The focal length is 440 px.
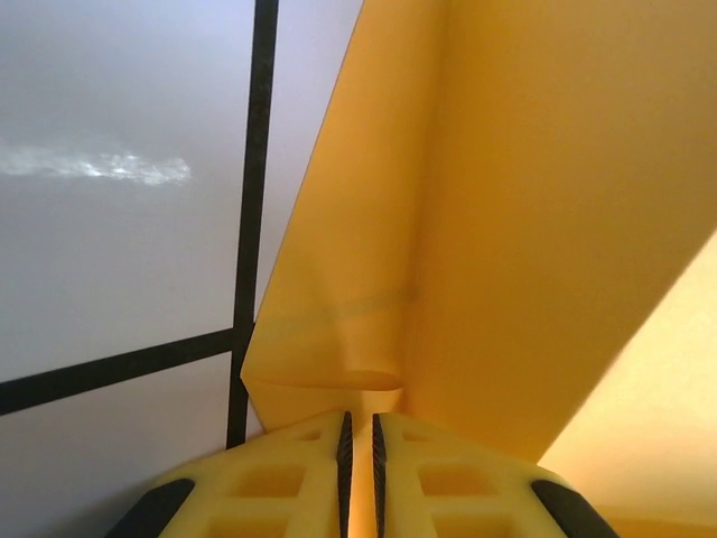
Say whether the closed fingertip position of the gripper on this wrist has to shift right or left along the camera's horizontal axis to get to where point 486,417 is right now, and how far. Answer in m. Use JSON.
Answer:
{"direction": "right", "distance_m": 0.027}

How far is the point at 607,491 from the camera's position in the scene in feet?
0.392

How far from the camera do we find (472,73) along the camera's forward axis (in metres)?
0.087

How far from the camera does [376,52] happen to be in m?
0.078

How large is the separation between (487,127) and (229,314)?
59mm

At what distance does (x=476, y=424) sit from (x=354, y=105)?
7.1cm

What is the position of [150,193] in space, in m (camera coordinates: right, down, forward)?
(-0.026, -0.010, 0.055)

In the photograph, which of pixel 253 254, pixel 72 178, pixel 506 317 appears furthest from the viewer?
pixel 506 317

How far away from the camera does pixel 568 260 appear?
0.257 feet

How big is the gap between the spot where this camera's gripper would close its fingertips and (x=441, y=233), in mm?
47

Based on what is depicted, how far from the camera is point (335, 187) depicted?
0.079 m

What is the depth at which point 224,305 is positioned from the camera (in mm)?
68

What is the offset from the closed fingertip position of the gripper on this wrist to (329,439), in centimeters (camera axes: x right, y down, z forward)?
(-0.6, -0.5, -1.8)

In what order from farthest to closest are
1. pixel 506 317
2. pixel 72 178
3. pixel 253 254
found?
1. pixel 506 317
2. pixel 253 254
3. pixel 72 178

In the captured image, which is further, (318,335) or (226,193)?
(318,335)

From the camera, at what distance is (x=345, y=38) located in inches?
2.85

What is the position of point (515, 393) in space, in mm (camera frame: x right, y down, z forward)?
(32, 25, 89)

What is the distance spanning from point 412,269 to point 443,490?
0.050 meters

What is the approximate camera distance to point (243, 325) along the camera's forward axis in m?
0.072

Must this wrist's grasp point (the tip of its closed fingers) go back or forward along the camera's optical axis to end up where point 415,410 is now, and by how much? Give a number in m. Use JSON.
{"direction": "forward", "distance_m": 0.020}

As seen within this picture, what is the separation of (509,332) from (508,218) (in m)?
0.023

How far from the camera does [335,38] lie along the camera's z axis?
71mm

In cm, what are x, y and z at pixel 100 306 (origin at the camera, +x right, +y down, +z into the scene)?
(-3.1, 0.4, 5.4)

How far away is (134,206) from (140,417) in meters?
0.029

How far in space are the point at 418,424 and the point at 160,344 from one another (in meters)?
0.048

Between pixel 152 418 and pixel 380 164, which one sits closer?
pixel 152 418
